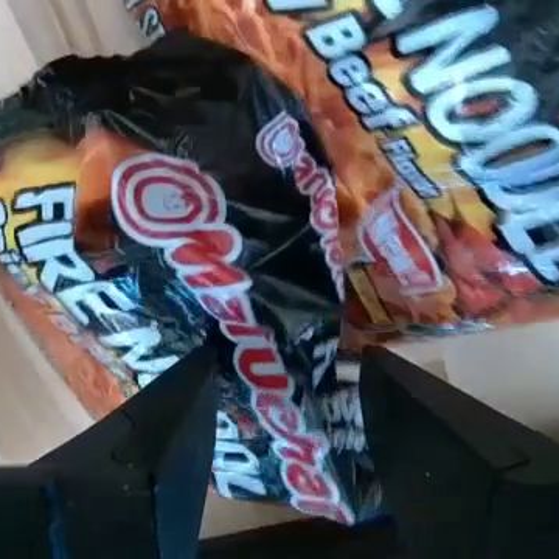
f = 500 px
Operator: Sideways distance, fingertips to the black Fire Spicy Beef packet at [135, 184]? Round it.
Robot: left by 3 centimetres
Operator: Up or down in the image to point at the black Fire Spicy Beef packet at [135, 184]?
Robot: up
